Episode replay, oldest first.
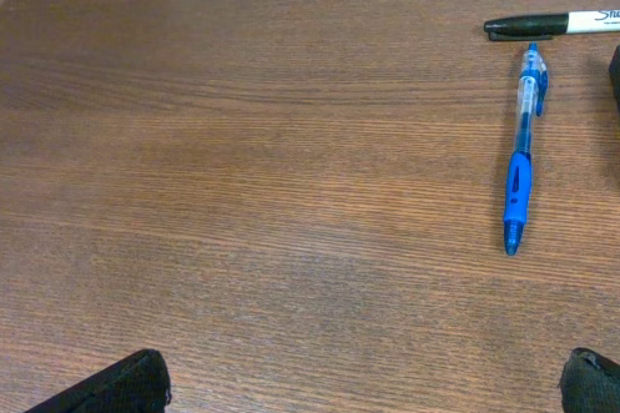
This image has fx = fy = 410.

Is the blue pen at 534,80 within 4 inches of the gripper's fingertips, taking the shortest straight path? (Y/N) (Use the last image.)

N

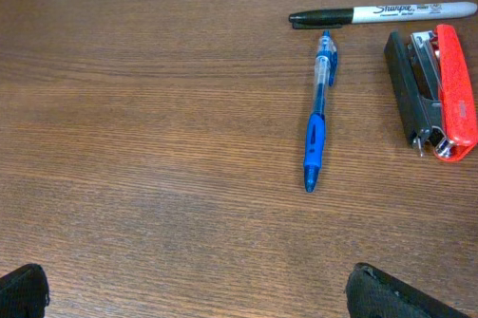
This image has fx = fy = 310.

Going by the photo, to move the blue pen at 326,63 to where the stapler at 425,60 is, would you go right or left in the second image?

right

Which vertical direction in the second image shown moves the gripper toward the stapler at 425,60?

up

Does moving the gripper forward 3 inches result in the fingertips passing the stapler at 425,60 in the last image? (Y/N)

N

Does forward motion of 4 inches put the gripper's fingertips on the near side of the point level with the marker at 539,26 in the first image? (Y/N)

Y

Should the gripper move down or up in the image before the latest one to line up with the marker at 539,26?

up

